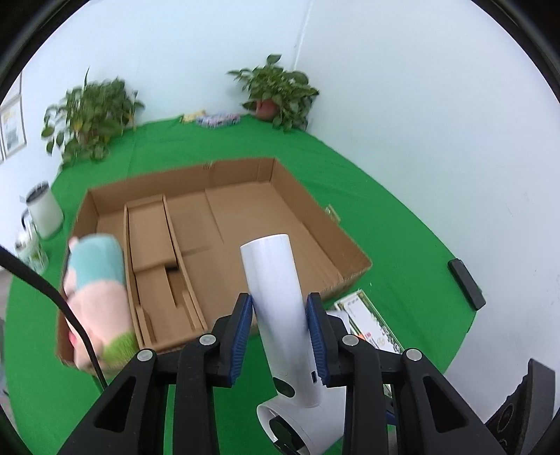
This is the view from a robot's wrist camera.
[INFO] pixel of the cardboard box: (x=245, y=168)
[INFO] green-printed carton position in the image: (x=371, y=322)
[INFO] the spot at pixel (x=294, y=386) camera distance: 10.8 cm
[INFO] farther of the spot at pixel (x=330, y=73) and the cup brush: No cup brush in view
